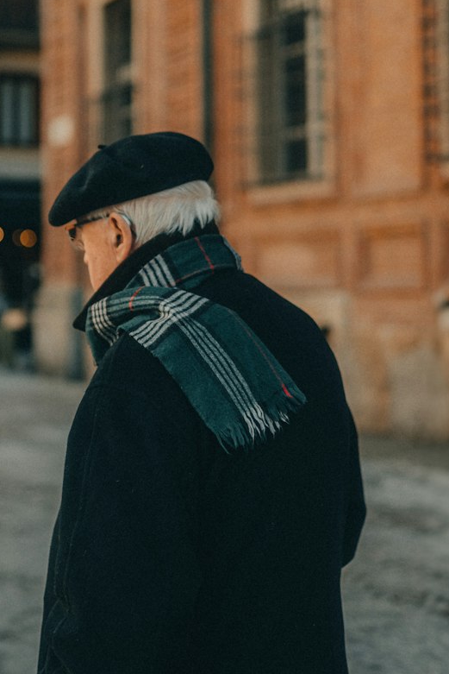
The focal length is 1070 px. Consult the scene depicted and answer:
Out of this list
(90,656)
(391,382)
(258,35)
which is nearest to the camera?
(90,656)

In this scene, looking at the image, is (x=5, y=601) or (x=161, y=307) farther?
(x=5, y=601)

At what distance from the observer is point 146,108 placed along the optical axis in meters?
13.0

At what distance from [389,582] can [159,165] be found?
153 inches

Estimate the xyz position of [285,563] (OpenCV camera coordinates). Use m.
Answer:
(0.09, 0.33, 1.61)

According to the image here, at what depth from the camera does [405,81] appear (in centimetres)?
924

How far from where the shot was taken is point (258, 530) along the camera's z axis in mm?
1580

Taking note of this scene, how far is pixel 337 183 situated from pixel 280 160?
53.6 inches

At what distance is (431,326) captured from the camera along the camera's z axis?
912 cm

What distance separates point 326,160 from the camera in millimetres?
10241

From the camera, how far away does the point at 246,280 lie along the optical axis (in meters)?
1.72

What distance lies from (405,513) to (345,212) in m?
4.00

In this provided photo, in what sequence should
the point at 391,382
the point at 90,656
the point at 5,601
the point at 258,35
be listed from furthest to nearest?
the point at 258,35
the point at 391,382
the point at 5,601
the point at 90,656

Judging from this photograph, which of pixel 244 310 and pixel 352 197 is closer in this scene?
pixel 244 310

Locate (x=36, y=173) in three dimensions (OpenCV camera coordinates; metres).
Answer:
(-4.32, -3.75, 24.23)

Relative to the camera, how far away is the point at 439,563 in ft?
18.2

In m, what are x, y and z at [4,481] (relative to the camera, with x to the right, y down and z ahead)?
(-1.57, 1.02, 7.73)

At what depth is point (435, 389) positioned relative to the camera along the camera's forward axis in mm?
8997

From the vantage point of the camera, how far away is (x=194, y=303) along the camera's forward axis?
1.60 metres

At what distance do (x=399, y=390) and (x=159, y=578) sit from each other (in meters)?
7.92

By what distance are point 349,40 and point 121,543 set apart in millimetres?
8941

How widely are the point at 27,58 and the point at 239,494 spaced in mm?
23422

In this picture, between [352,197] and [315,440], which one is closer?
[315,440]
